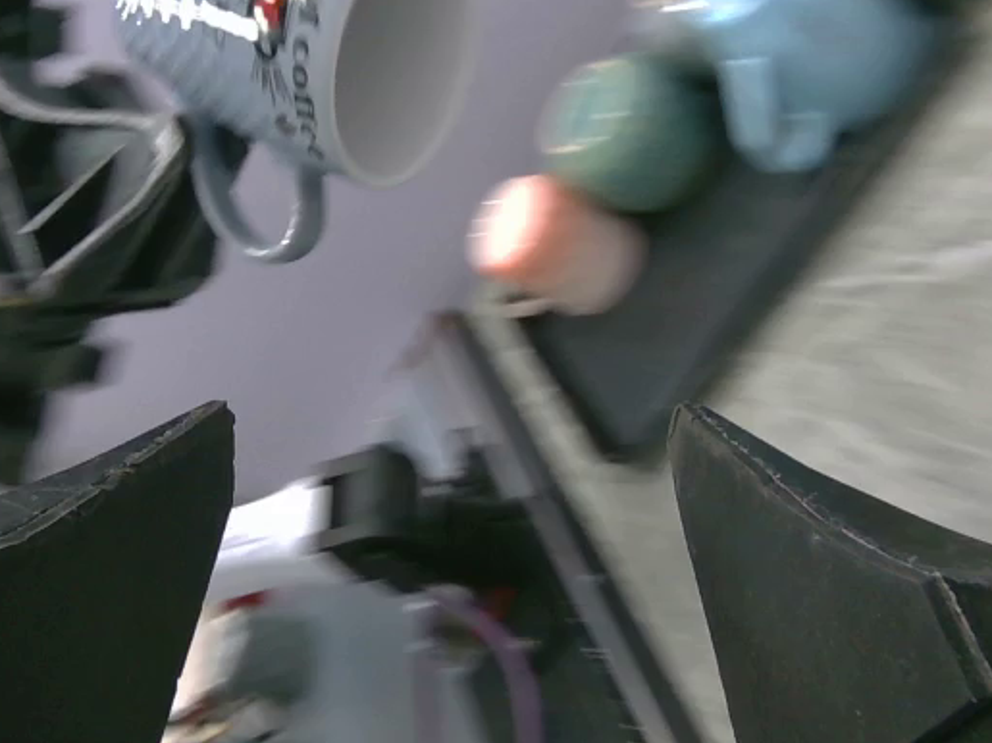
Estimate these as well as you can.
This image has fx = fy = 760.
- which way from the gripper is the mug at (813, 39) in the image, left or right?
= right
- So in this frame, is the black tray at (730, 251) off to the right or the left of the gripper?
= right
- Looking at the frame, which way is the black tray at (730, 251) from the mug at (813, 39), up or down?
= down
